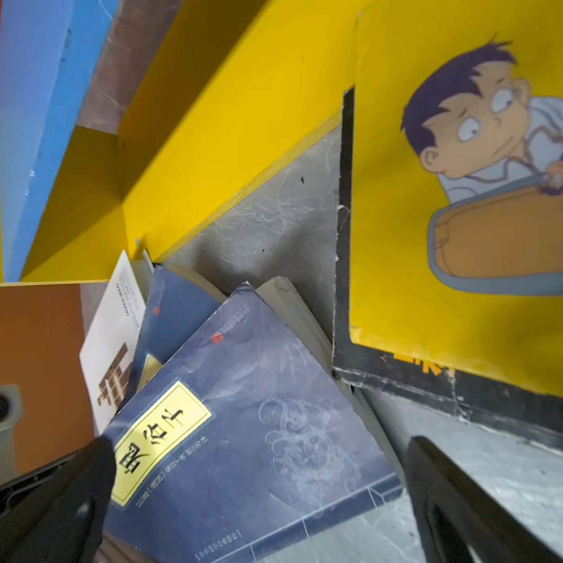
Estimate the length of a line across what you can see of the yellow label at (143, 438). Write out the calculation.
Physical span: about 2.9 cm
Edges: (132, 427), (163, 457)
Span in the image = sqrt((163 - 132)^2 + (457 - 427)^2) = 43 px
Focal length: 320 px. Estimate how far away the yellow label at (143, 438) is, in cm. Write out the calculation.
Depth = focal length * physical span / span in the image = 320 * 2.9 / 43 = 21.6 cm
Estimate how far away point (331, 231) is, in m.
0.199
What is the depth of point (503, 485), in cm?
13.7
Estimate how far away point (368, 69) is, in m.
0.140
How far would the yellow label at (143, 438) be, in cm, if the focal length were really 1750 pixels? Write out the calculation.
Depth = focal length * physical span / span in the image = 1750 * 2.9 / 43 = 118.0 cm
